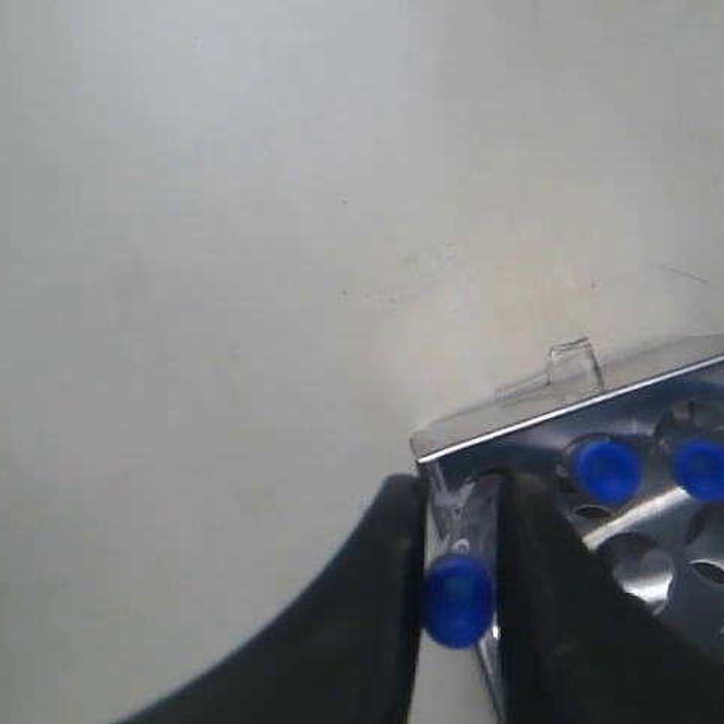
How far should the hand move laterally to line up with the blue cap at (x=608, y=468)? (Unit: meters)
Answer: right: 0.029m
